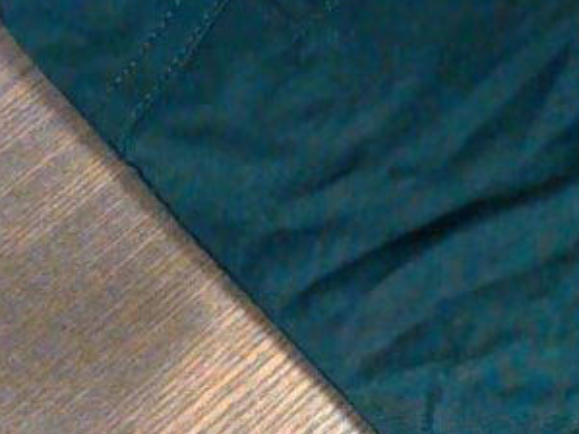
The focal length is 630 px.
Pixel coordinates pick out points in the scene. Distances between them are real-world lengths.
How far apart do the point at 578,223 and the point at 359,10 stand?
98 mm

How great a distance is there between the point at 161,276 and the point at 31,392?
0.156 ft

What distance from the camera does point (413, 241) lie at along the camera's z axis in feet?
0.628

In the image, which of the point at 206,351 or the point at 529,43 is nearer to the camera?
the point at 206,351

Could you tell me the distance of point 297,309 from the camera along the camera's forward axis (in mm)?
186

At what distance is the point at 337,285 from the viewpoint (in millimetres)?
188

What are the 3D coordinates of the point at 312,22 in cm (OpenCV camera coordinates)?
(0.8, -6.0, 20.0)

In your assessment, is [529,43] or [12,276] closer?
[12,276]

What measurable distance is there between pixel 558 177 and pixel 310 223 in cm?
8.3

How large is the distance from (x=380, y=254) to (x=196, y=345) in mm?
61

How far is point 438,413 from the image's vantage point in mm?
183

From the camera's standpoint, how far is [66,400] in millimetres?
178

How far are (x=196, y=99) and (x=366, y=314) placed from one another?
0.082 m

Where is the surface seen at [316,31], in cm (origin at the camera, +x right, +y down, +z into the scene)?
(0.9, -5.7, 19.9)

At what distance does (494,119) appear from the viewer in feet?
0.657

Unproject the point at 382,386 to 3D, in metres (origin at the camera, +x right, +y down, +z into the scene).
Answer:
(0.028, 0.051, 0.184)

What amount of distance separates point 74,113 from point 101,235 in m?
0.036

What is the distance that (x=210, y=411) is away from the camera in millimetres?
180

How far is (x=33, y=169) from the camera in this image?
0.613ft

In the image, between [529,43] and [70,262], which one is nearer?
[70,262]

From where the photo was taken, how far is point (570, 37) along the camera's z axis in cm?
20.7
